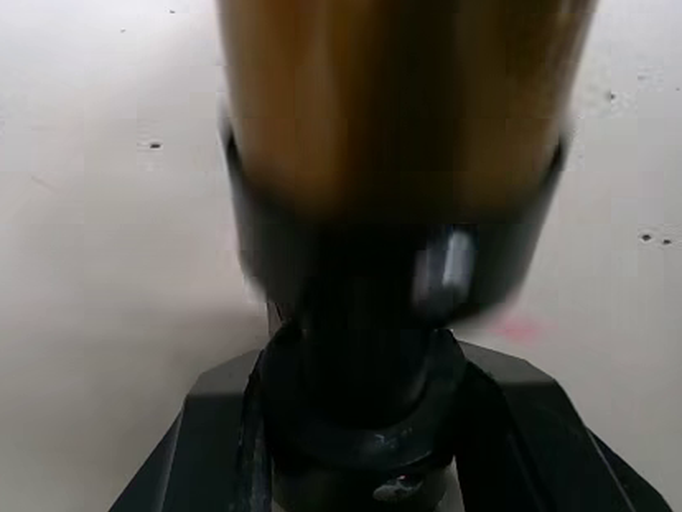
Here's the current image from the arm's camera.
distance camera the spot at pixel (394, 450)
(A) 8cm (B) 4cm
A
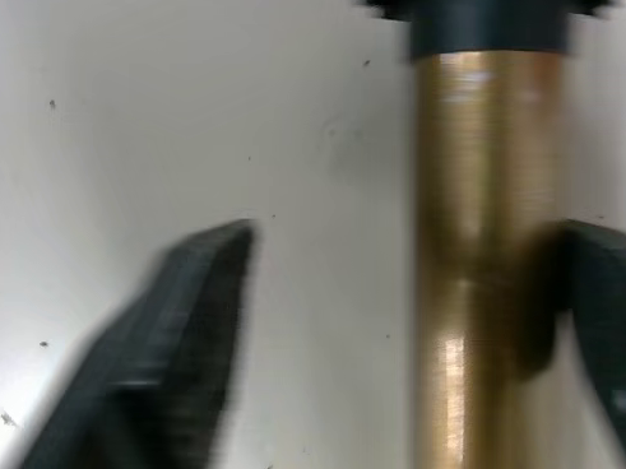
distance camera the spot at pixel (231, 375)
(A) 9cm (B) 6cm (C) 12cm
A
